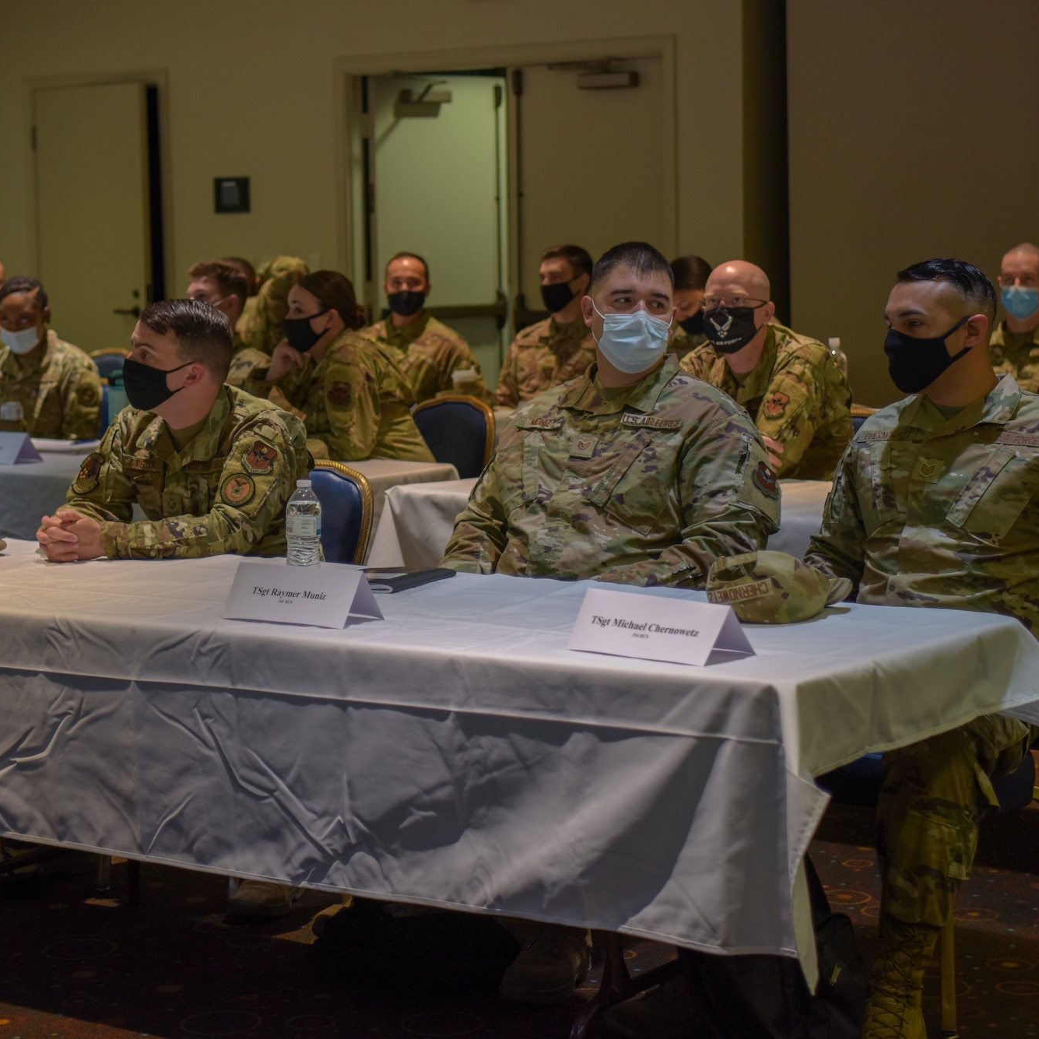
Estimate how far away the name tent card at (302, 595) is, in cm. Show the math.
Endpoints: (227, 599), (382, 613)
Physical size ~ 23.8 cm
Apparent size = sqrt((382 - 227)**2 + (613 - 599)**2) = 156 px
Focal length ~ 1680 px
Depth = focal length * physical size / apparent size = 1680 * 23.8 / 156 = 256.3 cm
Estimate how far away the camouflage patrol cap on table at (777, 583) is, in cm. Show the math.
Endpoints: (705, 586), (850, 586)
Physical size ~ 21.4 cm
Apparent size = 850 - 705 = 145 px
Depth = focal length * physical size / apparent size = 1680 * 21.4 / 145 = 247.9 cm
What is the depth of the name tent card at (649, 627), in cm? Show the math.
Endpoints: (573, 626), (753, 649)
Physical size ~ 24.2 cm
Apparent size = sqrt((753 - 573)**2 + (649 - 626)**2) = 181 px
Depth = focal length * physical size / apparent size = 1680 * 24.2 / 181 = 224.6 cm
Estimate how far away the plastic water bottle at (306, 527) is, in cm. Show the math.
Endpoints: (301, 478), (305, 566)
Physical size ~ 16.8 cm
Apparent size = sqrt((305 - 301)**2 + (566 - 478)**2) = 88 px
Depth = focal length * physical size / apparent size = 1680 * 16.8 / 88 = 320.7 cm
